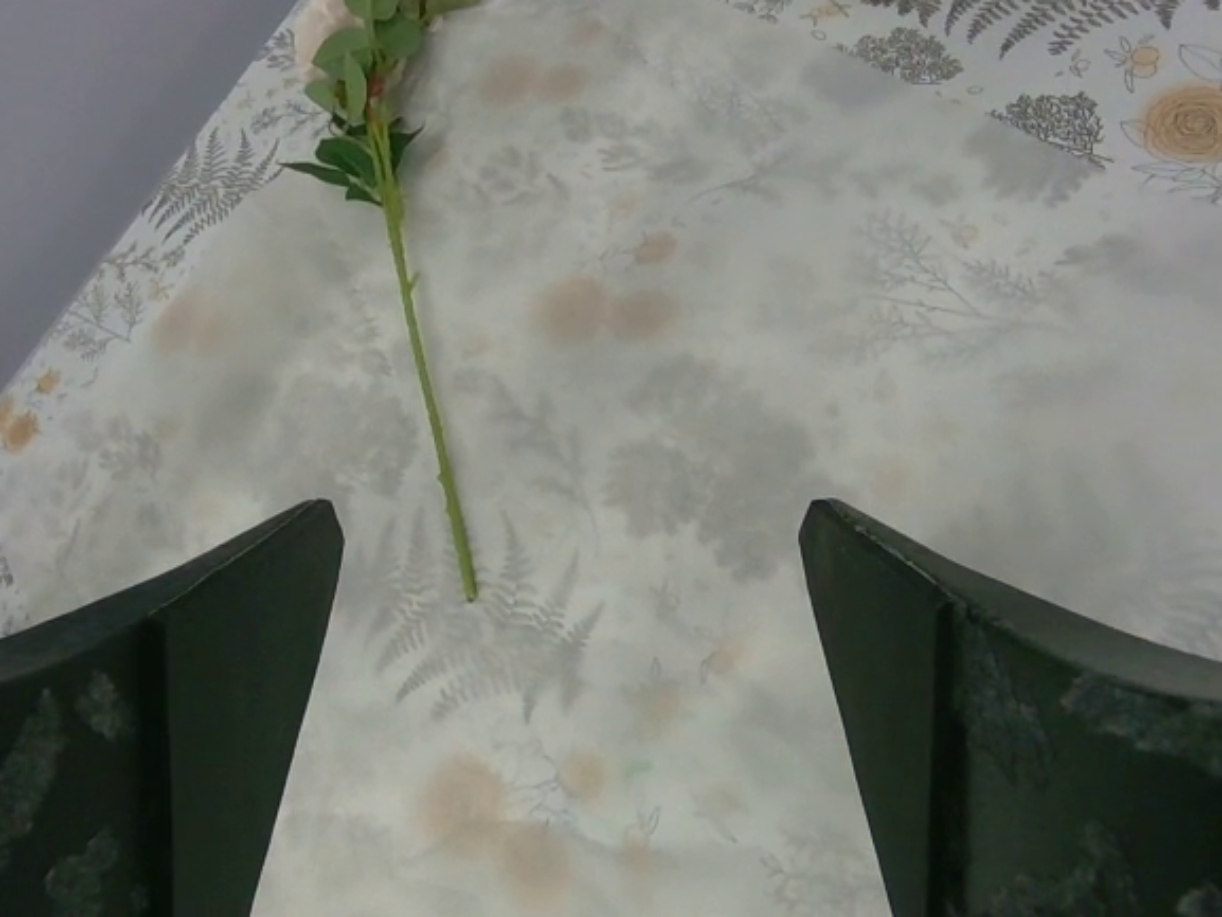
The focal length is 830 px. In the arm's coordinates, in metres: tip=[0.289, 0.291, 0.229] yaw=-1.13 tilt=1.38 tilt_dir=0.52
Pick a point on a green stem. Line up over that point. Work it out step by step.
Green stem: pixel (392, 208)
Spot straight below the gripper: (779, 702)
Gap right in the image ≈ -0.180 m
Gap up in the image ≈ 0.283 m
Image right, in the arm's axes = (cos(yaw), sin(yaw)) = (cos(-1.13), sin(-1.13)) = (0.427, -0.904)
Image up, in the arm's axes = (-sin(yaw), cos(yaw)) = (0.904, 0.427)
Move = gap right × image right + gap up × image up = -0.180 × (0.427, -0.904) + 0.283 × (0.904, 0.427) = (0.179, 0.284) m
Goal = tip + move = (0.289, 0.291) + (0.179, 0.284) = (0.468, 0.575) m
Distance to move = √(0.179² + 0.284²) = 0.336 m
Lined up before moving (within 0.02 m)? 0.336 ≥ 0.02, so no
